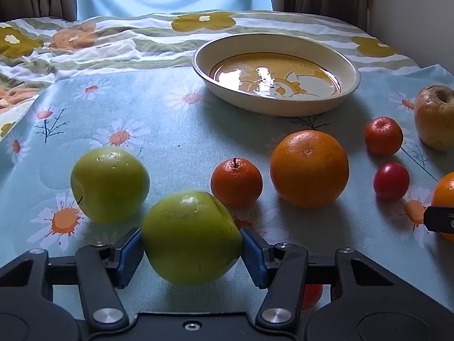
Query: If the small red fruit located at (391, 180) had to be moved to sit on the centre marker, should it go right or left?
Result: left
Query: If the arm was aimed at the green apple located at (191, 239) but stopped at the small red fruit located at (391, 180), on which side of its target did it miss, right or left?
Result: right
